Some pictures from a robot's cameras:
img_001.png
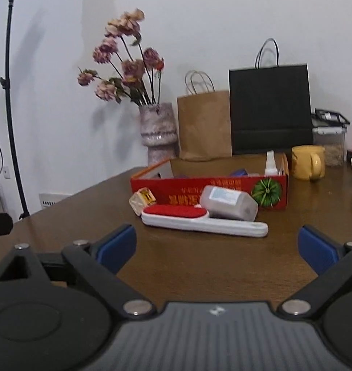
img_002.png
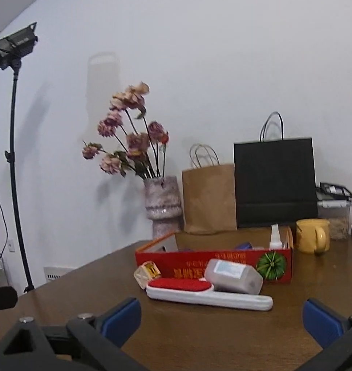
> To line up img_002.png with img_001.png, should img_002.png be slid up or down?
Up
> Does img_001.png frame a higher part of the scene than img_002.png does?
No
